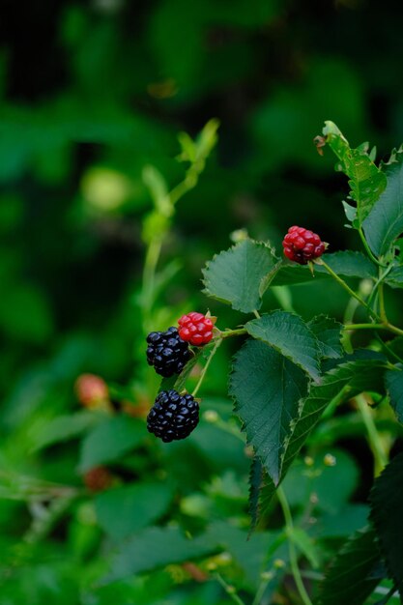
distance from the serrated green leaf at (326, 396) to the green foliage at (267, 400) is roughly 27 millimetres
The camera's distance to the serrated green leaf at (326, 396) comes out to 448 millimetres.
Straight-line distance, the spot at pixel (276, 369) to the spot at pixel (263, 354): 8 millimetres.
